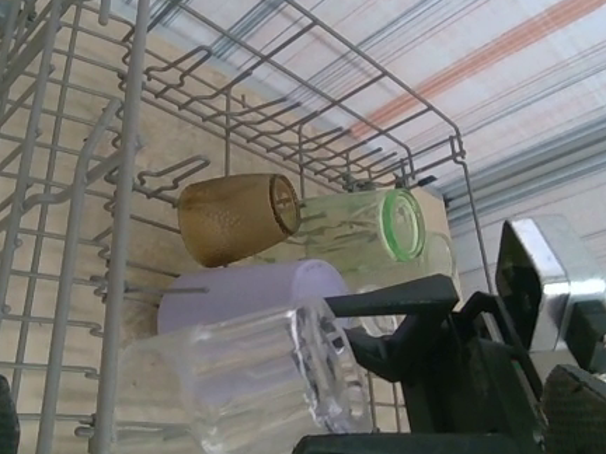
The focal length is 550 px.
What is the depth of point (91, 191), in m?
0.44
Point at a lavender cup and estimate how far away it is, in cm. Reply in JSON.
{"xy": [247, 293], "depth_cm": 36.0}
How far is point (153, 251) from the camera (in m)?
0.48
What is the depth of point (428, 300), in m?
0.25
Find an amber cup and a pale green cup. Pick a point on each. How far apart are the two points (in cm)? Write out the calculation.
Amber cup: at (233, 216), depth ≈ 41.8 cm
Pale green cup: at (366, 226), depth ≈ 43.7 cm
Gap in the image plane ≈ 10.5 cm
Depth gap = 43.7 - 41.8 = 1.9 cm
Straight-line distance = √(gap in the image plane² + depth gap²) = √(10.5² + 1.9²) = 10.7 cm
